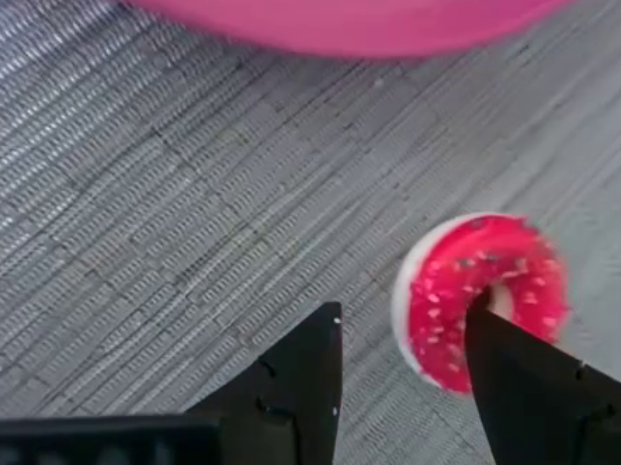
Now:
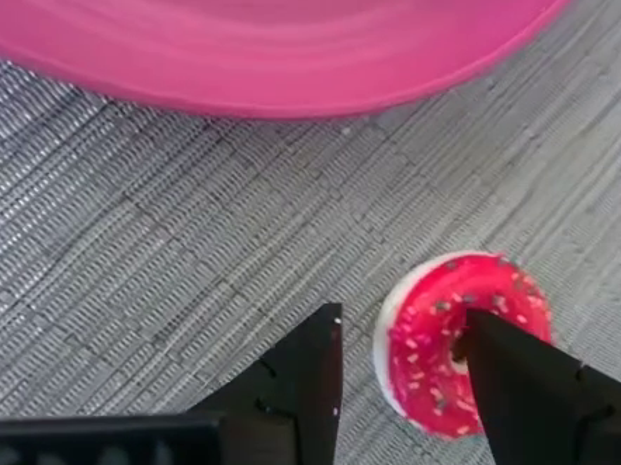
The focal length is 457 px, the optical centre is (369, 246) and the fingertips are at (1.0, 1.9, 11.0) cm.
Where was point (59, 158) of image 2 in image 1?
[89, 85]
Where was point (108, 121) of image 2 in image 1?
[140, 51]
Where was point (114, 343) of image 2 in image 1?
[135, 281]
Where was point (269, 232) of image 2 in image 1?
[295, 180]
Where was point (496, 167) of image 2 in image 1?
[521, 133]
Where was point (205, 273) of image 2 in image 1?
[230, 216]
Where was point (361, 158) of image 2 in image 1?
[392, 111]
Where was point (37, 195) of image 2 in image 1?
[64, 123]
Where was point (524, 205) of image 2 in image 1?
[545, 174]
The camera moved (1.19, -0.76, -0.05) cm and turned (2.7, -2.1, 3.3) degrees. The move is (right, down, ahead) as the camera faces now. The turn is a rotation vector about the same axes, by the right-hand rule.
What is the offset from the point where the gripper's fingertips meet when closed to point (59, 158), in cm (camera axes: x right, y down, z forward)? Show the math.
In image 1: (89, 85)
Lens distortion: small
Without the rotation = (89, 85) rotated by (-2.7, 2.1, -3.3) degrees = (107, 127)
Parallax in x = 107 - 59 = 48 px
Pixels from centre = 107 - 369 = -262 px
Depth = (focal length * move right - pixels from centre * move ahead) / parallax = (457 * 1.19 - (-262) * (-0.05)) / 48 = (543.83 - 13.1) / 48 = 530.73 / 48 = 11.1 cm
Right of the camera = (x - centre x) * depth / focal length = (59 - 369) * 11.1 / 457 = -7.5 cm
Down from the camera = (y - centre y) * depth / focal length = (158 - 246) * 11.1 / 457 = -2.1 cm
Offset = (right, down, depth) - fingertips = (-7.5, -2.1, 11.1) - (1.0, 1.9, 11.0) = (-8.5, -4.0, 0.1) cm
Between the fingers? no
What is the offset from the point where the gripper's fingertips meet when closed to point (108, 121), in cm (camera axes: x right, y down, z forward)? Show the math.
In image 1: (140, 51)
Lens distortion: small
Without the rotation = (140, 51) rotated by (-2.7, 2.1, -3.3) degrees = (155, 92)
Parallax in x = 155 - 108 = 47 px
Pixels from centre = 155 - 369 = -214 px
Depth = (focal length * move right - pixels from centre * move ahead) / parallax = (457 * 1.19 - (-214) * (-0.05)) / 47 = (543.83 - 10.7) / 47 = 533.13 / 47 = 11.3 cm
Right of the camera = (x - centre x) * depth / focal length = (108 - 369) * 11.3 / 457 = -6.5 cm
Down from the camera = (y - centre y) * depth / focal length = (121 - 246) * 11.3 / 457 = -3.1 cm
Offset = (right, down, depth) - fingertips = (-6.5, -3.1, 11.3) - (1.0, 1.9, 11.0) = (-7.5, -5.0, 0.3) cm
Between the fingers? no
